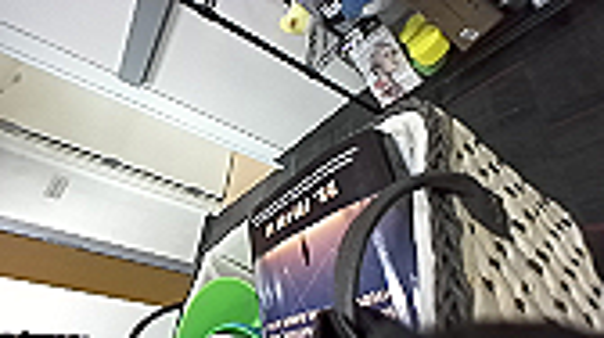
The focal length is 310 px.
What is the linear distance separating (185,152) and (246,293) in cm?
297.4

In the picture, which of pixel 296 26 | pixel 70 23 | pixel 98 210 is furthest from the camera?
pixel 98 210

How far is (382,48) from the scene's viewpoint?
47.58 inches

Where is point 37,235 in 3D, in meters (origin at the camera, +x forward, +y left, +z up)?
(1.252, 1.026, -0.256)

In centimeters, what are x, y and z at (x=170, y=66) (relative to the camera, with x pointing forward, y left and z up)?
(169.6, 66.3, 57.0)

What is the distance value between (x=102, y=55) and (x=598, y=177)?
2103 mm

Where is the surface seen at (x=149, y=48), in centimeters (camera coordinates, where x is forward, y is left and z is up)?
(155.9, 71.7, 61.4)

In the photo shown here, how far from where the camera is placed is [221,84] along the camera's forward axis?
1.780 m

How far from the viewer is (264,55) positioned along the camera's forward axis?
5.228 feet

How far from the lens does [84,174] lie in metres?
2.832

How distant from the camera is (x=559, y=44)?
101.5cm

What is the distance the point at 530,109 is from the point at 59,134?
3.261 metres

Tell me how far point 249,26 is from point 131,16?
55.0 cm

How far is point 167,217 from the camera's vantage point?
3102 millimetres

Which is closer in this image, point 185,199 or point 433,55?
point 433,55

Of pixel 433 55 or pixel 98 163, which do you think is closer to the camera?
pixel 433 55

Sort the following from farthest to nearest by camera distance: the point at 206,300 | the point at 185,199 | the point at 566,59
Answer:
the point at 185,199, the point at 566,59, the point at 206,300

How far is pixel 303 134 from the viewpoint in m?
2.099

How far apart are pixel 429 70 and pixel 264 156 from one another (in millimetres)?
1410

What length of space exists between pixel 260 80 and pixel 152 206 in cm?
196.3

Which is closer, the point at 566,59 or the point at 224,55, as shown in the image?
the point at 566,59

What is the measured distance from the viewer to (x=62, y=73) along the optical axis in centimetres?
178.1

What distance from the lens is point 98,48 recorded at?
5.333ft
